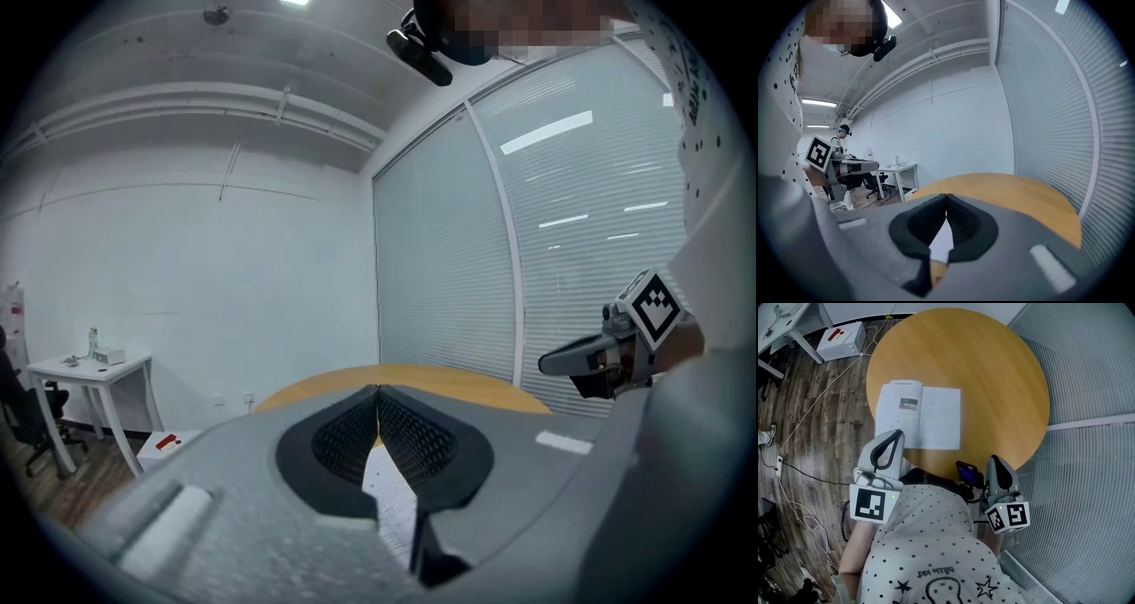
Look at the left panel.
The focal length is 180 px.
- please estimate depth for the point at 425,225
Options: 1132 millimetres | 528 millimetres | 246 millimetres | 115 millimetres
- 1132 millimetres
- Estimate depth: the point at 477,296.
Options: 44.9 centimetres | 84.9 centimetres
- 84.9 centimetres
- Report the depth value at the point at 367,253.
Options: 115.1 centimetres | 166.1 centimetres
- 166.1 centimetres
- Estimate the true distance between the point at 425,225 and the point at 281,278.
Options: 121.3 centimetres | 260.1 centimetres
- 121.3 centimetres
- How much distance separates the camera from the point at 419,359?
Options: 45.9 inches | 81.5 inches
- 45.9 inches
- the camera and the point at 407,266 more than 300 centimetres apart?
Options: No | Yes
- No
